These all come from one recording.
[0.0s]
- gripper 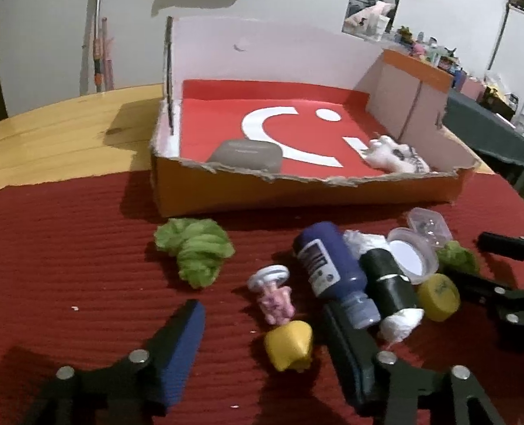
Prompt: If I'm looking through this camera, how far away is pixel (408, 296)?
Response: ~0.117 meters

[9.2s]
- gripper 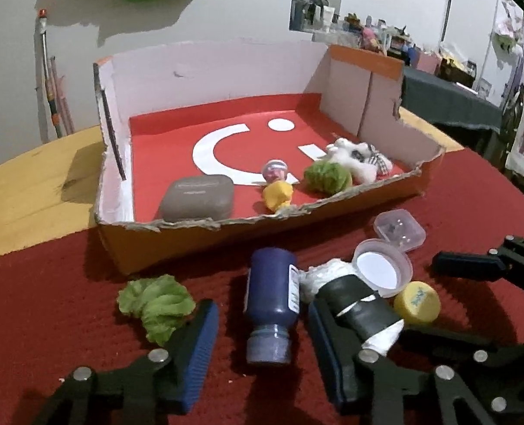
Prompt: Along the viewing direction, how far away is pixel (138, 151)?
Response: ~0.259 meters

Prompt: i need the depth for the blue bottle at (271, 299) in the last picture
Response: ~0.115 meters

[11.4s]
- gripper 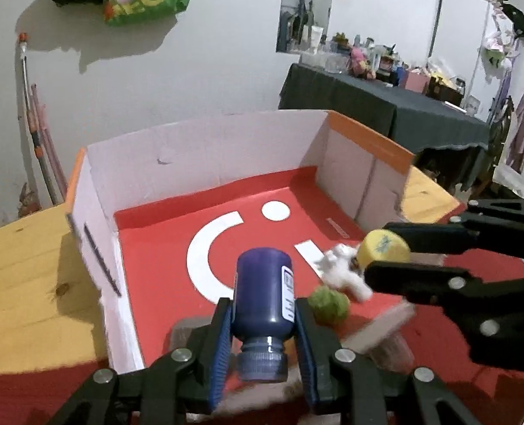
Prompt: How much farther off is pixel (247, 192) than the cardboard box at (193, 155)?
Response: ~0.055 meters

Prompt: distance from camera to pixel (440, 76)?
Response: ~1.209 meters

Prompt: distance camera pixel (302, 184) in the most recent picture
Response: ~0.352 meters

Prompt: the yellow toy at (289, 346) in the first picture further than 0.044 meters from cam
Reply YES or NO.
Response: YES

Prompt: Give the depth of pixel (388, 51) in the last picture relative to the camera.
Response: ~1.186 meters

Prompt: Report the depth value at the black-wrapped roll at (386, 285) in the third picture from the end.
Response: ~0.118 meters

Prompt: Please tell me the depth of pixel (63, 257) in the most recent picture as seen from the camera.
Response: ~0.238 meters

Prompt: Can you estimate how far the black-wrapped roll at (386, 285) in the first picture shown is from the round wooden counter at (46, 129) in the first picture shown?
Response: ~0.397 meters

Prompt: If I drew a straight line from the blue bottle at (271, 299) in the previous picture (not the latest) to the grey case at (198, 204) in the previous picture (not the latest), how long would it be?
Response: ~0.077 meters

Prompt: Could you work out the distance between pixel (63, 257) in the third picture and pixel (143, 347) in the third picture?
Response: ~0.160 meters

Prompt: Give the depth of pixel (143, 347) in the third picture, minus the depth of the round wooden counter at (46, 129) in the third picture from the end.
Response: -0.079 meters

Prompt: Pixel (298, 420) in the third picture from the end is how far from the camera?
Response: ~0.087 meters

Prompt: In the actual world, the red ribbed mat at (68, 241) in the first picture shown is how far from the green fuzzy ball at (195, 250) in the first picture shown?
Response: ~0.095 meters

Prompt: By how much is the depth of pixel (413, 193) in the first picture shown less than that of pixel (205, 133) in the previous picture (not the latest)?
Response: 0.107 meters

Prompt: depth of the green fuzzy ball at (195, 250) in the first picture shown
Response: ~0.117 meters

